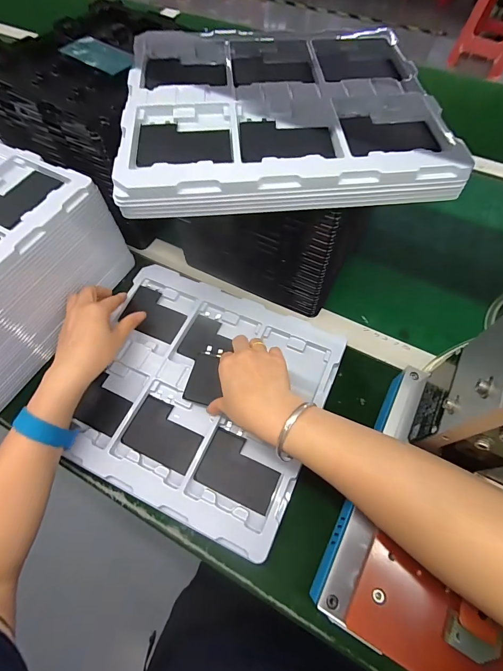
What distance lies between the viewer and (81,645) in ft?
2.129

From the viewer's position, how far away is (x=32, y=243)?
14.28 inches

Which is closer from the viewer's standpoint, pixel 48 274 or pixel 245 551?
pixel 245 551

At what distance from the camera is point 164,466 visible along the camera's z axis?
0.382 meters

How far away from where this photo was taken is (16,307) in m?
0.377

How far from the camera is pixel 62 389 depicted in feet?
1.135

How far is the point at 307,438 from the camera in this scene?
262 mm

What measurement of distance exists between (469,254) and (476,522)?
1.499ft

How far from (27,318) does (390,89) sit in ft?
1.584

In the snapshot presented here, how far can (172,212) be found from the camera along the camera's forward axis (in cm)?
31.2

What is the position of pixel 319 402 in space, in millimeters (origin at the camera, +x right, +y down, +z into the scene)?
(83, 81, 405)

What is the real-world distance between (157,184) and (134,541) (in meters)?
0.783

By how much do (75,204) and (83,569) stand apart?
725 mm

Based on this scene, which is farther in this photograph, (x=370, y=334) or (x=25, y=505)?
(x=370, y=334)

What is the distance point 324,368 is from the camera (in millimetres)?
426

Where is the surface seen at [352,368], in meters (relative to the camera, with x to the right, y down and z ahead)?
(0.134, 0.044, 0.439)

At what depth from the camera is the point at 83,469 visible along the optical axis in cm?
37.9

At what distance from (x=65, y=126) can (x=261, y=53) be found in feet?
0.832

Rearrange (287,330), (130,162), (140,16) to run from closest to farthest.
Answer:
(130,162) < (287,330) < (140,16)

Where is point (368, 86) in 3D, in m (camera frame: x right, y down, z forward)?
(0.126, -0.267, 0.357)

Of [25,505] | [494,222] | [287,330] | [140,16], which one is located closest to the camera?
[25,505]

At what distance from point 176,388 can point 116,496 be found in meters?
0.135
